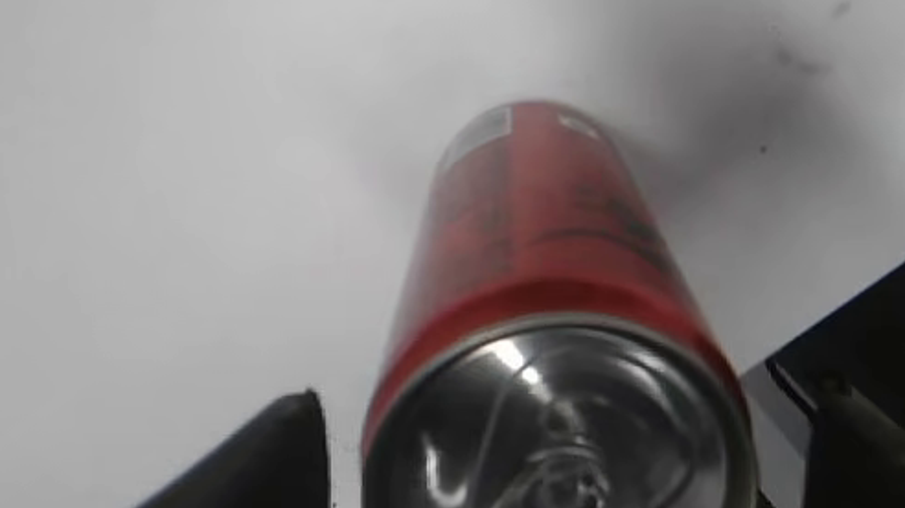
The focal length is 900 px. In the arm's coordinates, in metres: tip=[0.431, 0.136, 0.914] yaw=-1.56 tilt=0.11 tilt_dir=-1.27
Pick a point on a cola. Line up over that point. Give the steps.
Cola: at (547, 363)
Going straight down, the gripper lands at: (566, 461)
Offset right in the image ≈ -0.003 m
Offset up in the image ≈ 0.014 m
Image right, in the arm's axes = (cos(yaw), sin(yaw)) = (cos(-1.56), sin(-1.56)) = (0.011, -1.000)
Image up, in the arm's axes = (-sin(yaw), cos(yaw)) = (1.000, 0.011)
Move = offset right × image right + offset up × image up = -0.003 × (0.011, -1.000) + 0.014 × (1.000, 0.011) = (0.014, 0.003) m
Goal = tip + move = (0.431, 0.136) + (0.014, 0.003) = (0.445, 0.139) m
Length of the move = √(0.014² + 0.003²) = 0.014 m
Lined up to begin with (within 0.02 m)? 0.014 < 0.02, so yes
